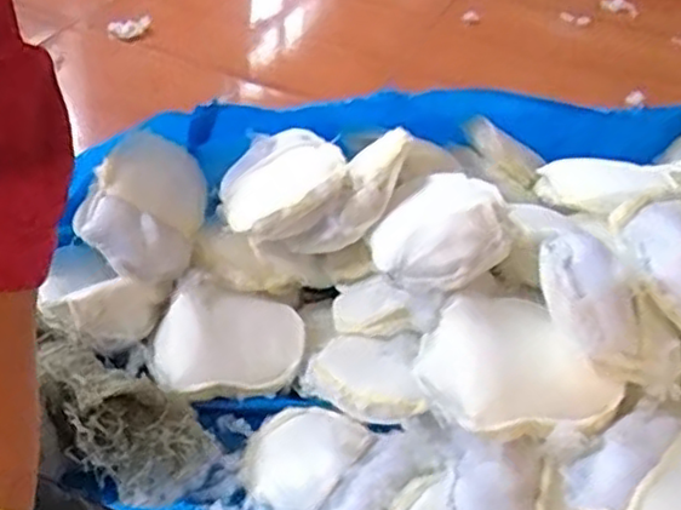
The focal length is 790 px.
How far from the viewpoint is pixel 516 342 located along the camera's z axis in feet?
2.526

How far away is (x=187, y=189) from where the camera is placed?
0.964m

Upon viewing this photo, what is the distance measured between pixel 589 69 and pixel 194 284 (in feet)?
3.813

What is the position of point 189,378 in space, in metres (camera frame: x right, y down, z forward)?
(-0.174, 0.142, 0.890)

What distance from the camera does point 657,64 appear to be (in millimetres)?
1760

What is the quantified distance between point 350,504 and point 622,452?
0.249 meters

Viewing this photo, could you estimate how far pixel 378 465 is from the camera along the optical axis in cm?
78.5

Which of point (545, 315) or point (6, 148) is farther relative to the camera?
point (545, 315)

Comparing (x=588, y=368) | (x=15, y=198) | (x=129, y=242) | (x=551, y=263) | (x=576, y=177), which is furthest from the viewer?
(x=576, y=177)

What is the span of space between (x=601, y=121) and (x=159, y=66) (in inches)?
33.61

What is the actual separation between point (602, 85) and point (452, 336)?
3.817ft

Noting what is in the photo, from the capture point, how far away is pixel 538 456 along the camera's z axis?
2.400 ft

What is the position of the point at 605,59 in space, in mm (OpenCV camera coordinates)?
(535, -395, 1788)

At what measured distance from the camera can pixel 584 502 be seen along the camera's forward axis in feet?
2.318

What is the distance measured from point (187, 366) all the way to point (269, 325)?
0.111m

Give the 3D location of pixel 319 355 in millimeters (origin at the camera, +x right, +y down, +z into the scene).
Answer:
(-25, 115, 904)

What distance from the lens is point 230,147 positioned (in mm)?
1014

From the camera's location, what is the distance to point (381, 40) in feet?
6.343

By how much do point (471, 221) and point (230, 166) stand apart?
0.338m

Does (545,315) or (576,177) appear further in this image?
(576,177)

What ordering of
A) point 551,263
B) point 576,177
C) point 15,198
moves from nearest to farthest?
point 15,198 → point 551,263 → point 576,177

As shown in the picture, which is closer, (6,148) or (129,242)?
(6,148)

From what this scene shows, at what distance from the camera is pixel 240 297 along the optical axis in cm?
94.6
